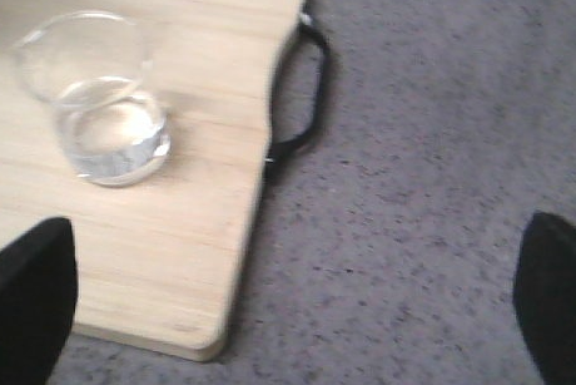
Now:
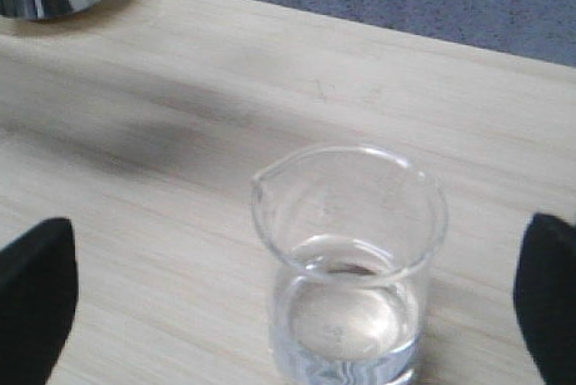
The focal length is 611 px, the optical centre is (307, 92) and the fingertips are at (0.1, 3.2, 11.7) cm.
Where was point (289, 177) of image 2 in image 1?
[42, 41]
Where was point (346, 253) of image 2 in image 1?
[102, 88]
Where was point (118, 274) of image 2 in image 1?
out of view
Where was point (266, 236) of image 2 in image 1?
[33, 90]
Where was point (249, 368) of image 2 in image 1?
[54, 172]
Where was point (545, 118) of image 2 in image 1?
out of view
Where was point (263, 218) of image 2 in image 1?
[28, 77]
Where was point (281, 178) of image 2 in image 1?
[40, 44]
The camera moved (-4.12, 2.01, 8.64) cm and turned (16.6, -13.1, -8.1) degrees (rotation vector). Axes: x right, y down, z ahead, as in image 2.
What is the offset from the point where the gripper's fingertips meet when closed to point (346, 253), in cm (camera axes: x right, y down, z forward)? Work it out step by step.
Match in image 1: (102, 88)
Lens distortion: small
Without the rotation = (102, 88) rotated by (-16.6, 13.1, 8.1) degrees = (235, 246)
Shift in x = 235 - 346 = -111 px
Pixels from centre = 235 - 307 = -72 px
Depth = (focal length * move right - pixels from centre * move ahead) / shift = (611 * (-4.12) - (-72) * 8.64) / (-111) = (-2517.32 - (-622.08)) / (-111) = -1895.24 / (-111) = 17.1 cm
Right of the camera = (x - centre x) * depth / focal length = (346 - 307) * 17.1 / 611 = 1.1 cm
Down from the camera = (y - centre y) * depth / focal length = (253 - 92) * 17.1 / 611 = 4.5 cm
Offset = (right, down, depth) - fingertips = (1.1, 4.5, 17.1) - (0.1, 3.2, 11.7) = (1.0, 1.3, 5.4) cm
Between the fingers? no
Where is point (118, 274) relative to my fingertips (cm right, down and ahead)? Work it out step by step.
Match in image 1: out of view, so can't triangulate
Estimated depth: about 21.1 cm
Right of the camera = (x - centre x) * depth / focal length = (118 - 307) * 21.1 / 611 = -6.5 cm
Down from the camera = (y - centre y) * depth / focal length = (274 - 92) * 21.1 / 611 = 6.3 cm
Offset = (right, down, depth) - fingertips = (-6.5, 6.3, 21.1) - (0.1, 3.2, 11.7) = (-6.6, 3.1, 9.4) cm
Between the fingers? no
